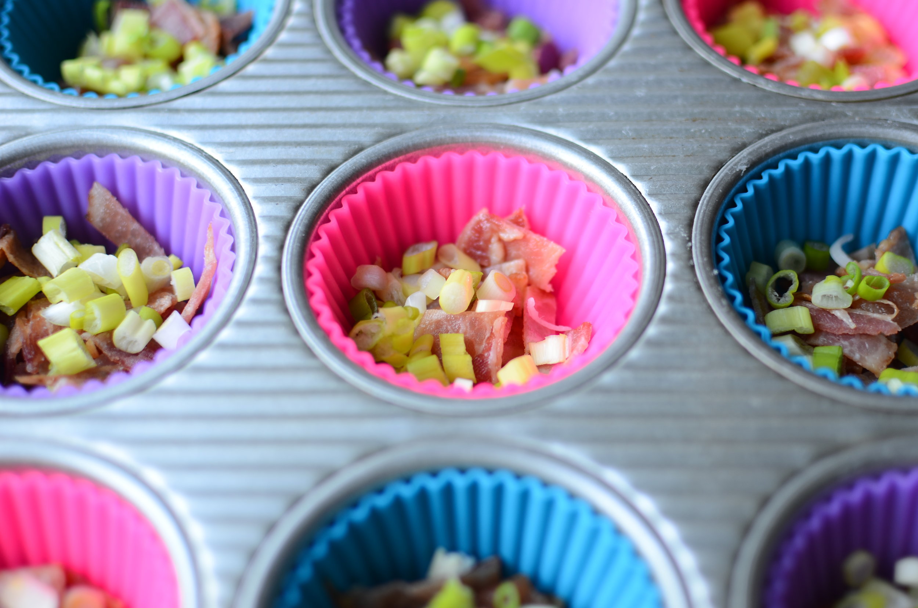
The distance from the camera to the pink silicone cupcake liner seen at (444, 217) is 0.245 metres.
The pink silicone cupcake liner seen at (444, 217) measures 0.069 metres across.
The estimated width of the shiny metal rim seen at (465, 141) is 0.077 metres.
Taking depth into account, the pink silicone cupcake liner seen at (444, 217) and the chopped green onion seen at (133, 278) are 0.067 metres apart.
The segment joining the shiny metal rim seen at (465, 141) and the cooked bacon piece seen at (204, 278) has a length of 0.062 metres.
